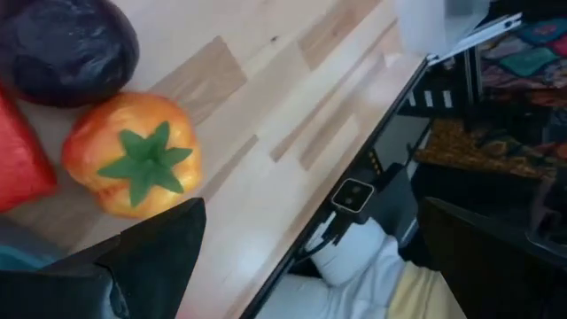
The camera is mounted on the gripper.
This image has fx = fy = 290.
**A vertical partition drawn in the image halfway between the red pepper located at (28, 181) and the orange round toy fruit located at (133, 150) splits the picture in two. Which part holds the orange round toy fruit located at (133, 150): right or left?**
right

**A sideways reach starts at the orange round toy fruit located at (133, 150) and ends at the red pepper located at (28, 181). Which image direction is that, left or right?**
left

